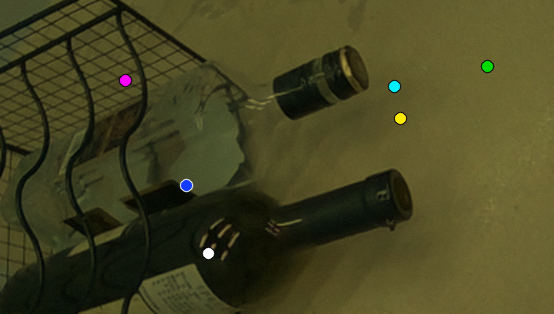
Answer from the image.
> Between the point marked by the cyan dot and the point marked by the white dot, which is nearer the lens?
point marked by the white dot
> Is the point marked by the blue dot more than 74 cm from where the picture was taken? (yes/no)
no
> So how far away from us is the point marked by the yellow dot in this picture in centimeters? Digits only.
41.1
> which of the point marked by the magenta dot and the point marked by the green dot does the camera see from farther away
point marked by the magenta dot
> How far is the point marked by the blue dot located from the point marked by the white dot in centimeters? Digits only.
7.5
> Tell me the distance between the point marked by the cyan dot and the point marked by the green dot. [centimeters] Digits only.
6.5
